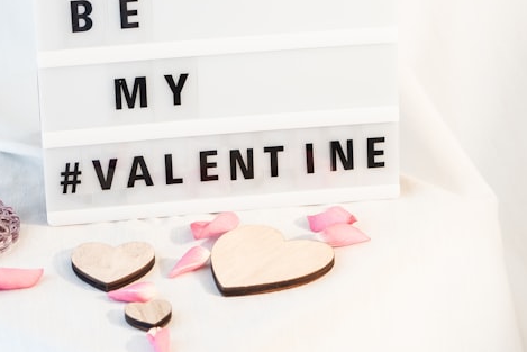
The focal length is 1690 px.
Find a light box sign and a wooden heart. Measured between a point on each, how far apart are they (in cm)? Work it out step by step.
Light box sign: pixel (217, 74), depth ≈ 94.8 cm
Wooden heart: pixel (266, 261), depth ≈ 89.3 cm
Difference in the image plane ≈ 10.0 cm
Depth difference = 94.8 - 89.3 = 5.5 cm
Straight-line distance = √(difference in the image plane² + depth difference²) = √(10.0² + 5.5²) = 11.4 cm
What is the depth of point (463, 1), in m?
1.297
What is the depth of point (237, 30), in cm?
94.5
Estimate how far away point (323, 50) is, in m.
0.955
